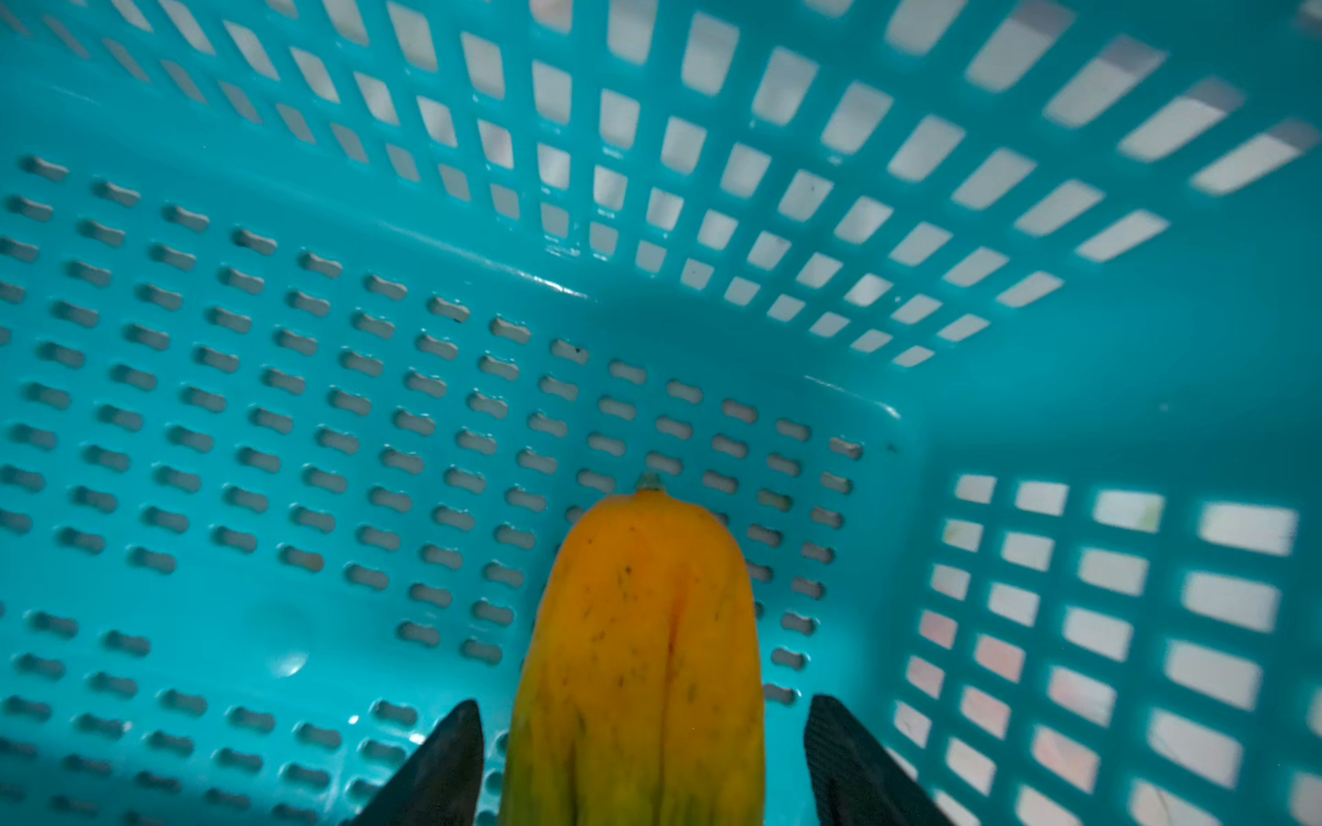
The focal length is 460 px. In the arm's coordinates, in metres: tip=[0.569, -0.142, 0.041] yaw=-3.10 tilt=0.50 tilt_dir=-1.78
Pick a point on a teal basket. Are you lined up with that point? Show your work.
Teal basket: at (892, 268)
Going straight down, the gripper lands at: (639, 720)
Offset right in the image ≈ 0.044 m
Offset up in the image ≈ 0.081 m
Image right, in the arm's axes = (cos(yaw), sin(yaw)) = (cos(-3.10), sin(-3.10)) = (-0.999, -0.042)
Image up, in the arm's axes = (-sin(yaw), cos(yaw)) = (0.042, -0.999)
Move = offset right × image right + offset up × image up = 0.044 × (-0.999, -0.042) + 0.081 × (0.042, -0.999) = (-0.041, -0.083) m
Goal = tip + move = (0.569, -0.142) + (-0.041, -0.083) = (0.528, -0.225) m
Length of the move = √((-0.041)² + (-0.083)²) = 0.093 m
Lined up (within 0.02 m)? 0.093 ≥ 0.02, so no
